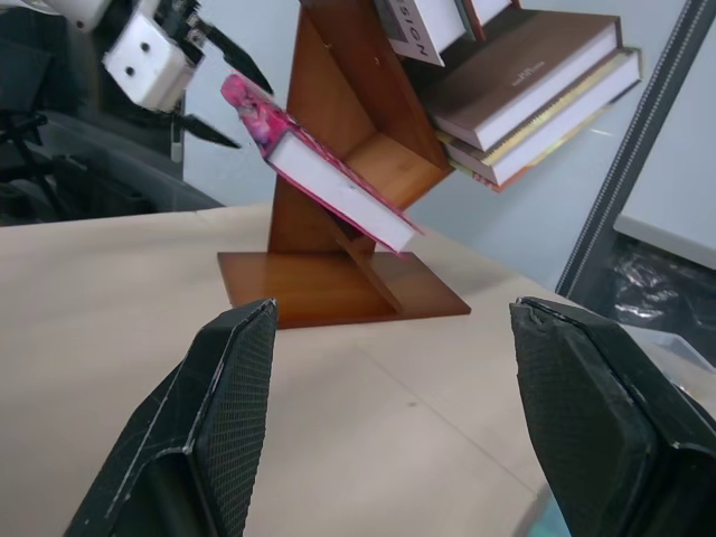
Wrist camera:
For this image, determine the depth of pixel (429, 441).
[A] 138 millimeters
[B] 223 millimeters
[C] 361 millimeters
[C]
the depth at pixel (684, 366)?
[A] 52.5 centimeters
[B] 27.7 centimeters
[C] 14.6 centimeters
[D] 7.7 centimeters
[A]
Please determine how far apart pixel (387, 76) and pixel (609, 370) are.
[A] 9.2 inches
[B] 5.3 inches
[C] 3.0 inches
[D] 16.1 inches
[D]
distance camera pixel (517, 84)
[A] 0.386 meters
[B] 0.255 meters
[A]
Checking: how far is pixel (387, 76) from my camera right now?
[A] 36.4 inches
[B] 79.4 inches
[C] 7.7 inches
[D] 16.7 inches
[D]
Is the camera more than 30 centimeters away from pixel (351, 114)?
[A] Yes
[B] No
[A]
